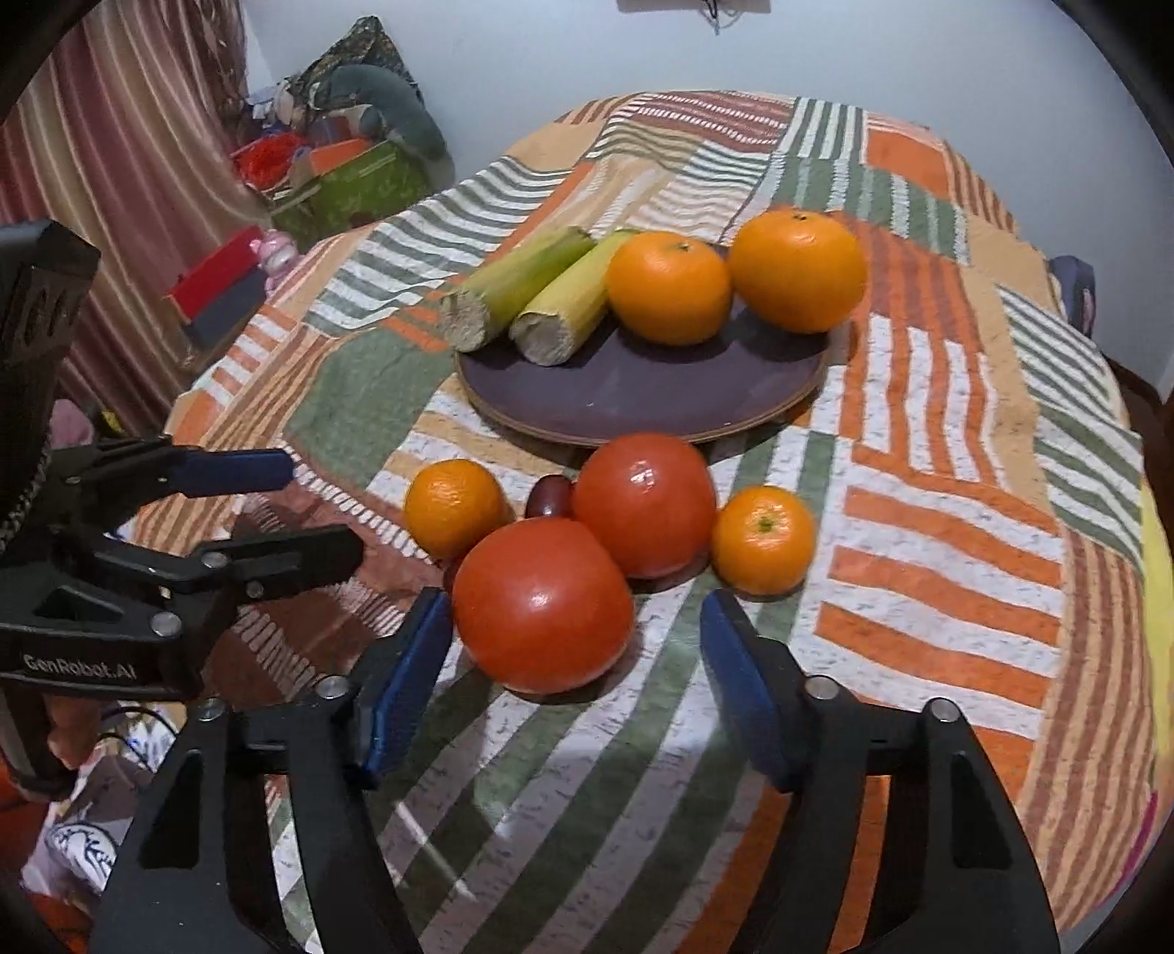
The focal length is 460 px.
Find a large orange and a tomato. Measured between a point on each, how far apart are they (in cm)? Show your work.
Large orange: at (797, 266), depth ≈ 15.8 cm
Tomato: at (544, 614), depth ≈ 10.2 cm
Gap across the image ≈ 15.8 cm
Depth gap = 15.8 - 10.2 = 5.6 cm
Total distance = √(gap across the image² + depth gap²) = √(15.8² + 5.6²) = 16.8 cm
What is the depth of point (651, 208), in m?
0.314
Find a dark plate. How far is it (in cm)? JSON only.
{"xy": [748, 376], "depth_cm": 19.3}
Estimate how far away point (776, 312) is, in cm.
17.7
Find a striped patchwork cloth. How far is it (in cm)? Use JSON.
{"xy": [963, 459], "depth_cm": 14.5}
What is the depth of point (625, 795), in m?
0.092
